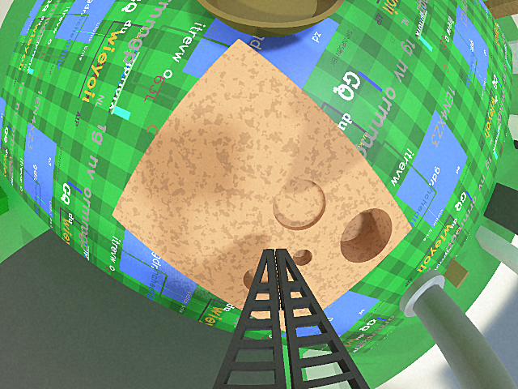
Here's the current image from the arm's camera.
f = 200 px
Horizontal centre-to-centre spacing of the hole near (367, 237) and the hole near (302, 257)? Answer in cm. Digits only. 5
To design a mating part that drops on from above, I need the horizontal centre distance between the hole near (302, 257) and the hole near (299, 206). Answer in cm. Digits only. 4
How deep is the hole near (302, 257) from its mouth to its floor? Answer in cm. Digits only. 1
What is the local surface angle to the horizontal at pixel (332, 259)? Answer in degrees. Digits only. 0
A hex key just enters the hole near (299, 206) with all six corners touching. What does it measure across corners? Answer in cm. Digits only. 3
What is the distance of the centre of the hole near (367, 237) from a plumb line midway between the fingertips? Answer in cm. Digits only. 7
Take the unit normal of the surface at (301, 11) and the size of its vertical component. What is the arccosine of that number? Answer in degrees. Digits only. 0
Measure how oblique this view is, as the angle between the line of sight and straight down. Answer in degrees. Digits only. 17
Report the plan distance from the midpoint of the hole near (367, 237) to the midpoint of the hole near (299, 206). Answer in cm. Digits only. 6
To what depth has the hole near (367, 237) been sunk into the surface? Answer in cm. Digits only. 3
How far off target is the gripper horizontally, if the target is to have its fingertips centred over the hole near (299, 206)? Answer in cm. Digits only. 2
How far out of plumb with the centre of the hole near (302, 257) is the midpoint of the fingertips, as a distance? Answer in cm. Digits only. 3
